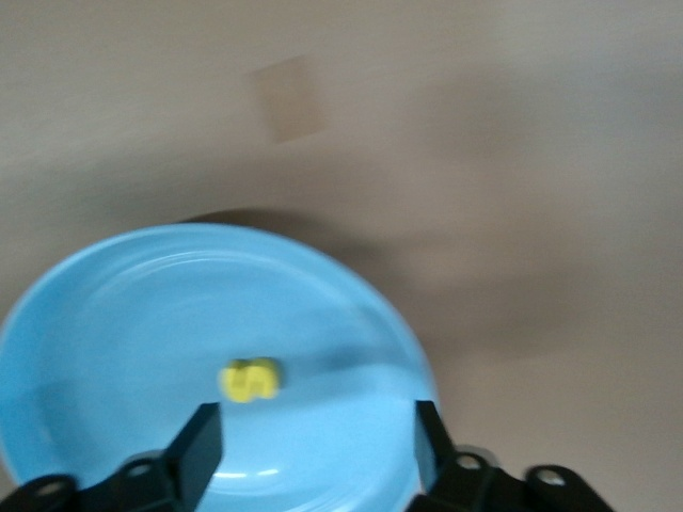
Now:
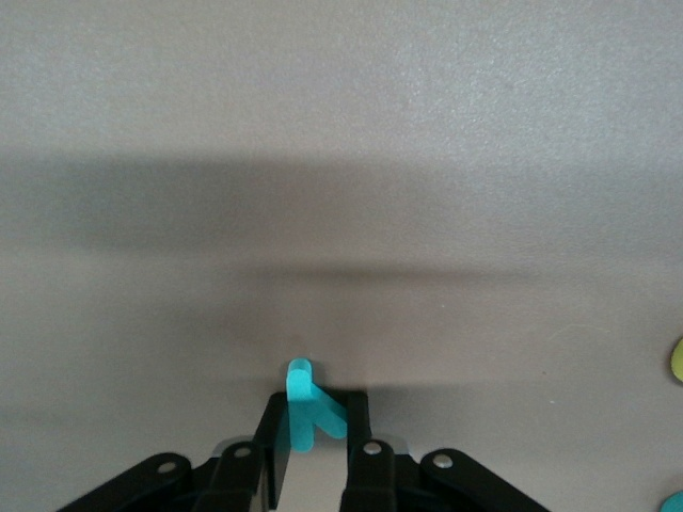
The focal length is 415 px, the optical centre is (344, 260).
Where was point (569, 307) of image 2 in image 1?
out of view
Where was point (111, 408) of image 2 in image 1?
[656, 437]
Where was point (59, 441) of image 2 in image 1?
[614, 465]
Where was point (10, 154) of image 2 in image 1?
[621, 287]
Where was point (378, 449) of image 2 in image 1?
on the gripper
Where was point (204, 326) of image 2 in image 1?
out of view
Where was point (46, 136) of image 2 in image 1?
[647, 271]
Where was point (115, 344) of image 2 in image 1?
[667, 394]
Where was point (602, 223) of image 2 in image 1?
out of view
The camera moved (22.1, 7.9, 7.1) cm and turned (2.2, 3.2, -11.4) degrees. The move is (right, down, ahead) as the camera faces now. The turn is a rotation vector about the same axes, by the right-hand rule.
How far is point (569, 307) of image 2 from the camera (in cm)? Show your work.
Match in image 1: out of view, so can't triangulate
Depth: about 14.6 cm
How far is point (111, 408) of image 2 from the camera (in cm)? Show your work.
Match in image 1: (656, 437)
Lens distortion: small
Without the rotation = (656, 437) rotated by (-2.2, -3.2, 11.4) degrees = (586, 504)
Parallax in x = 586 - 111 = 475 px
Pixels from centre = 586 - 344 = 242 px
Depth = (focal length * move right - pixels from centre * move ahead) / parallax = (415 * 22.1 - 242 * 7.1) / 475 = (9171.5 - 1718.2) / 475 = 7453.3 / 475 = 15.7 cm
